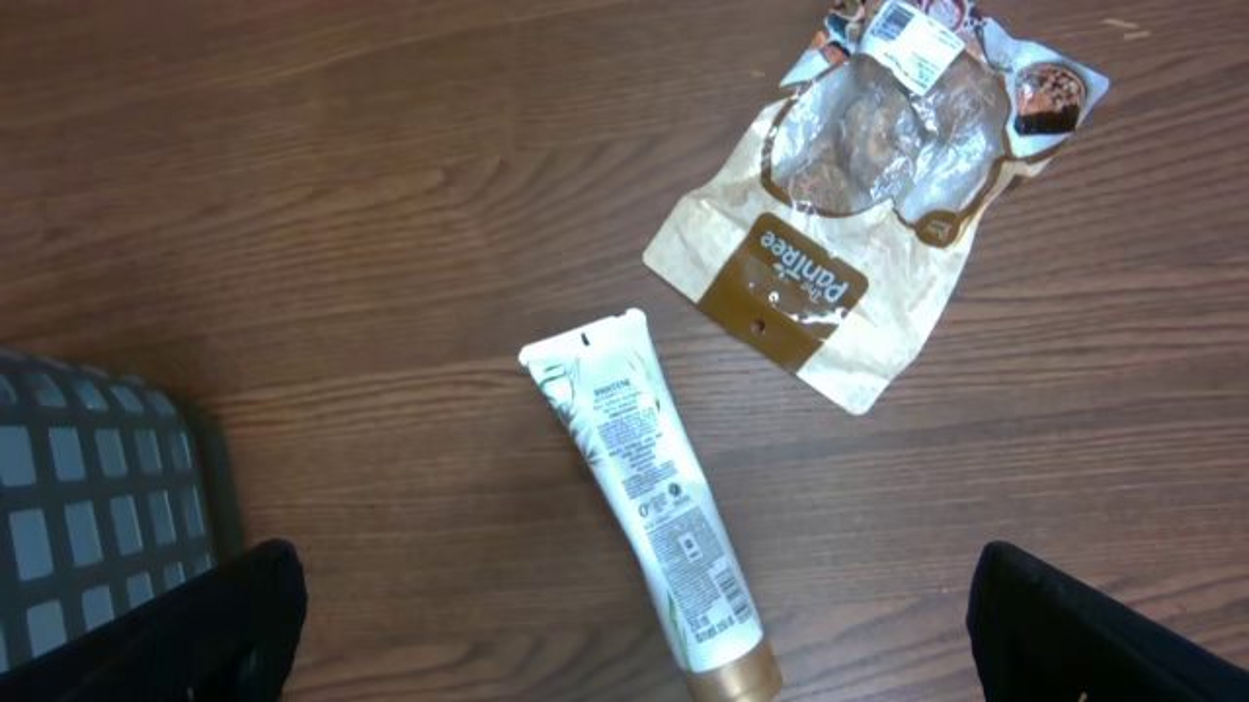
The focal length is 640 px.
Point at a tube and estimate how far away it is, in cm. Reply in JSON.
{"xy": [592, 367], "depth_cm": 34.7}
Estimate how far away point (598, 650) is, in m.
0.360
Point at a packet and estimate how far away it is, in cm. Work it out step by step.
Position in the image: (812, 246)
Edge pixels: (776, 104), (971, 243)
Apparent size = √((971 − 776)² + (243 − 104)²) = 239 px
Real size ≈ 13.7 cm
Distance = focal length × real size ÷ apparent size = 640 × 13.7 ÷ 239 = 36.7 cm
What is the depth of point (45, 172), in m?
0.421
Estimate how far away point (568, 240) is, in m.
0.385
